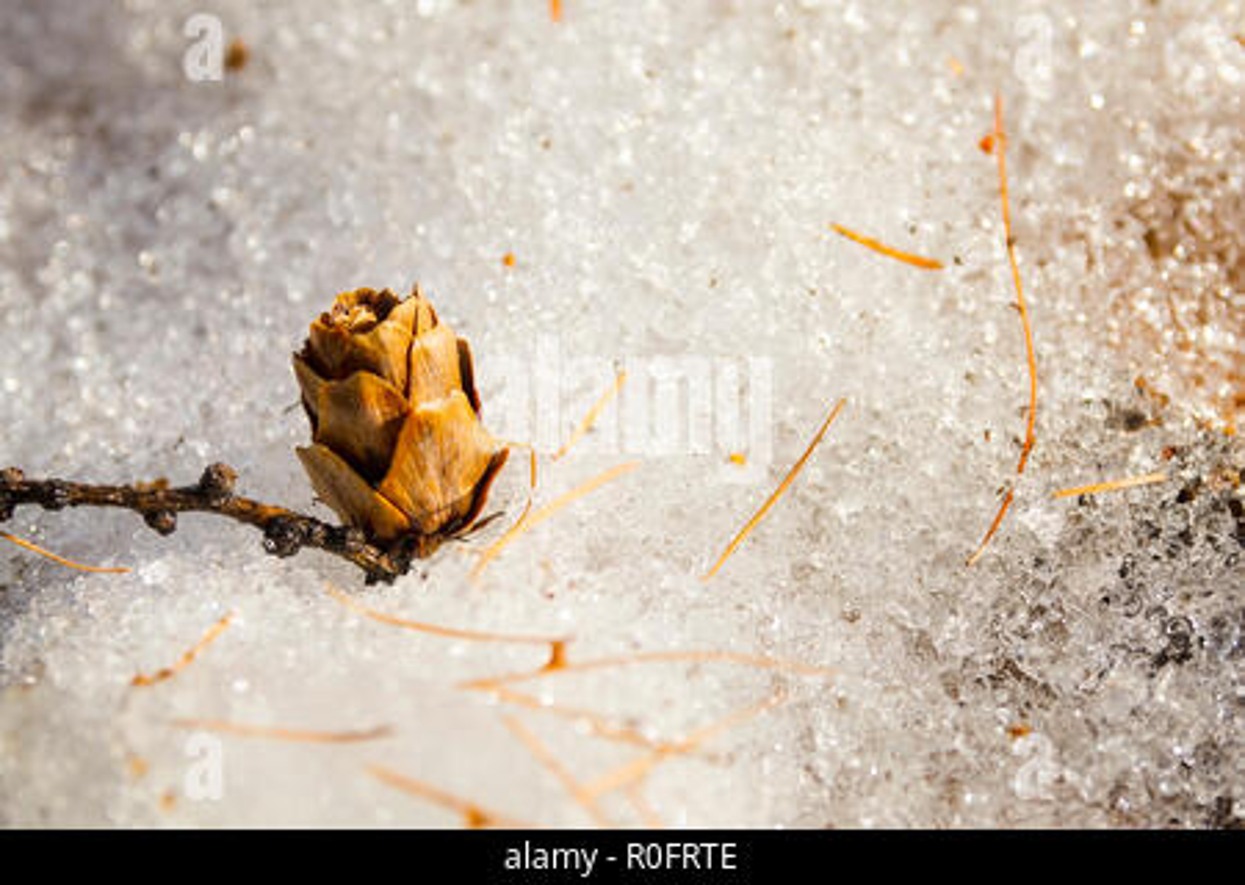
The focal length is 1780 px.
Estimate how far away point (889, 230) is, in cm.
16.9
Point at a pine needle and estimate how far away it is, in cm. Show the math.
Pixel: (1025, 322)
Endpoints: (980, 554), (997, 95)
Size in pixels = √((997 - 980)² + (554 - 95)²) = 459 px
True size ≈ 4.4 cm
Depth = focal length · true size / size in pixels = 1780 · 4.4 / 459 = 17.1 cm
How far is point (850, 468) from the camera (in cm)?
16.3
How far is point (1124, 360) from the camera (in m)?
0.166
